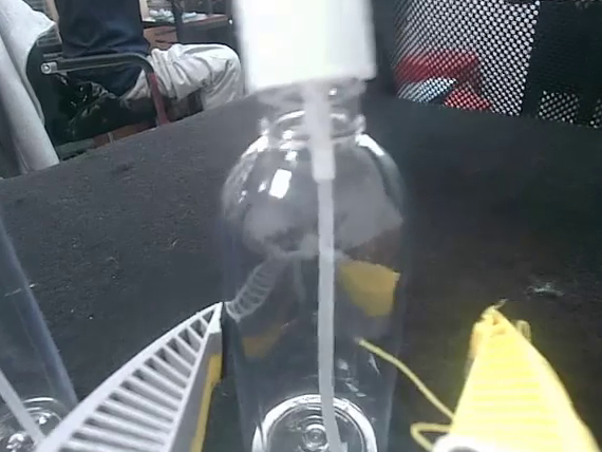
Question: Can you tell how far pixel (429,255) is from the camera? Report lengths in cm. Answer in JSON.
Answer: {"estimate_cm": 23.6}

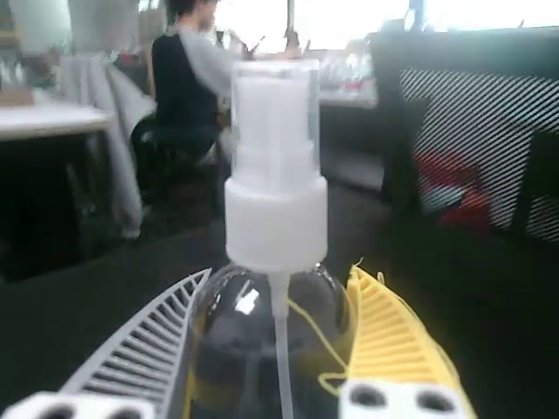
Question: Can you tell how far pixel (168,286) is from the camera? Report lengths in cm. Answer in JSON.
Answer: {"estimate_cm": 34.3}

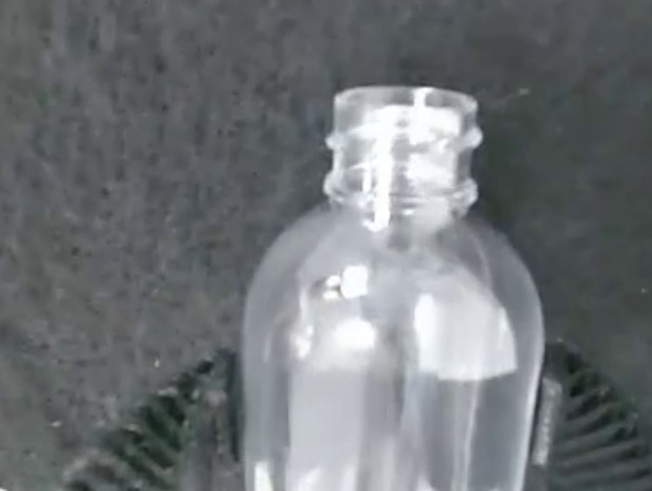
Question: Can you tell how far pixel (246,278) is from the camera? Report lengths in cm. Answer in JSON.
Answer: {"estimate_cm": 12.9}

